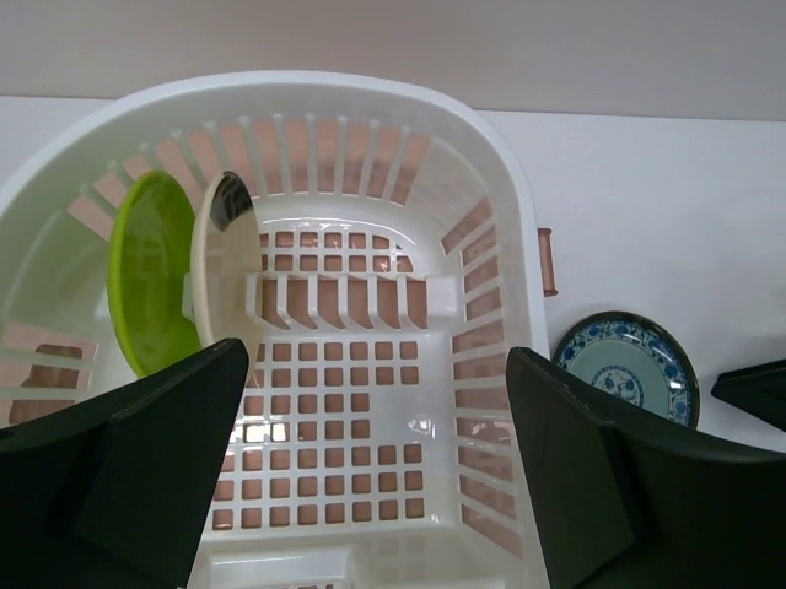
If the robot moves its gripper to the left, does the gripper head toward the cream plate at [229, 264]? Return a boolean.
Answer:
True
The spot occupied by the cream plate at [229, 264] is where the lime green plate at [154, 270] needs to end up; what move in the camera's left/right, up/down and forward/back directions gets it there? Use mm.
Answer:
Right: 39 mm / up: 6 mm / forward: 31 mm.
